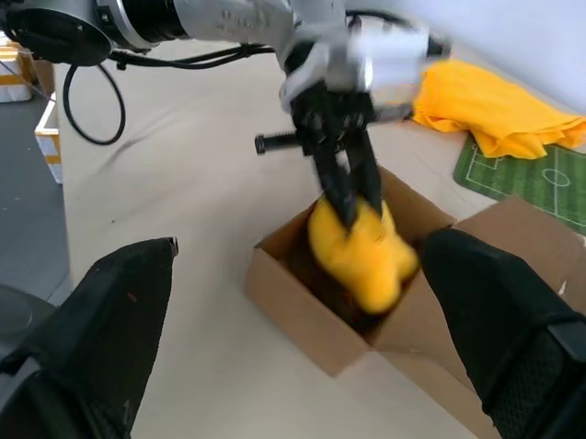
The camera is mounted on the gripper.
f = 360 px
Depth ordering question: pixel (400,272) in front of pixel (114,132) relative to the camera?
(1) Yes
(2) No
1
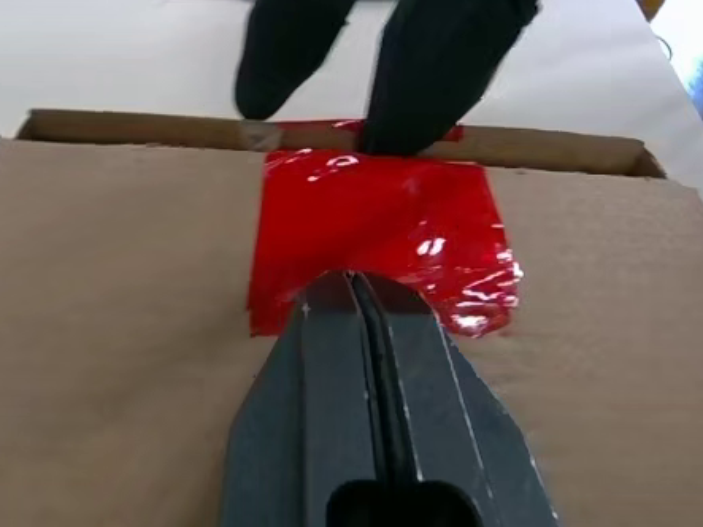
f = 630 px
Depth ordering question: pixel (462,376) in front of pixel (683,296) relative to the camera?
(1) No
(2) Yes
2
